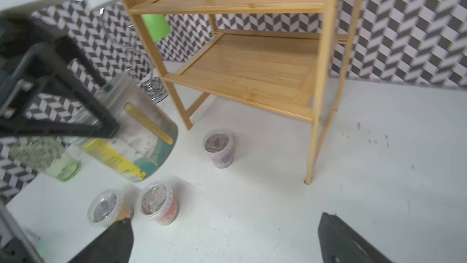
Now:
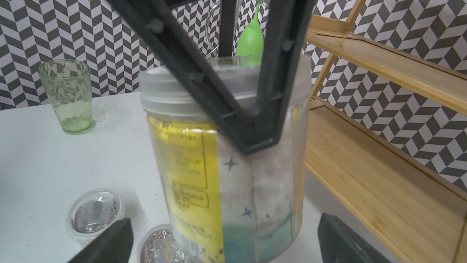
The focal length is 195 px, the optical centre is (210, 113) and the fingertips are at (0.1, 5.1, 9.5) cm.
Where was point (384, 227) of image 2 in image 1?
[256, 96]
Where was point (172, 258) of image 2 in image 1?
[160, 198]
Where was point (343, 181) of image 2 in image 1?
[233, 84]
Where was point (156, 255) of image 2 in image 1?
[150, 203]
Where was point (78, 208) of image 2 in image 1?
[93, 212]
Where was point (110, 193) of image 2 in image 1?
[108, 192]
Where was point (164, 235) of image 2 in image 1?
[153, 190]
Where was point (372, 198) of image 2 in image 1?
[253, 82]
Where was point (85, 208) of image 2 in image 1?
[97, 209]
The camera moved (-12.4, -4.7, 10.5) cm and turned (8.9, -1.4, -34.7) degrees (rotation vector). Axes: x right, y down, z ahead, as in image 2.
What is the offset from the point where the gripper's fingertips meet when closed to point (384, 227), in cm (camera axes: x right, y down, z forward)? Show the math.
Same point in image 1: (256, 96)
Lens distortion: small
Corrected for the turn = (256, 96) rotated by (-8.9, 1.4, 34.7) degrees = (254, 156)
Parallax in x = 254 - 384 = -130 px
Pixels from centre = 254 - 210 = 44 px
Depth = (focal length * move right - pixels from centre * move ahead) / parallax = (195 * (-12.4) - 44 * 10.5) / (-130) = (-2418 - 462) / (-130) = -2880 / (-130) = 22.2 cm
Right of the camera: about 19.8 cm
Down from the camera: about 12.2 cm
From the fingertips = (right, down, depth) - fingertips = (19.8, 12.2, 22.2) - (0.1, 5.1, 9.5) = (19.7, 7.1, 12.7) cm
Between the fingers? no
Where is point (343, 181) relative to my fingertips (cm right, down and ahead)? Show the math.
Same point in image 1: (233, 84)
Lens distortion: small
Corrected for the turn = (233, 84) rotated by (-8.9, 1.4, 34.7) degrees = (241, 132)
Parallax in x = 241 - 343 = -102 px
Pixels from centre = 241 - 210 = 31 px
Depth = (focal length * move right - pixels from centre * move ahead) / parallax = (195 * (-12.4) - 31 * 10.5) / (-102) = (-2418 - 325.5) / (-102) = -2743.5 / (-102) = 26.9 cm
Right of the camera: about 18.2 cm
Down from the camera: about 8.8 cm
From the fingertips = (right, down, depth) - fingertips = (18.2, 8.8, 26.9) - (0.1, 5.1, 9.5) = (18.1, 3.7, 17.4) cm
Between the fingers? no
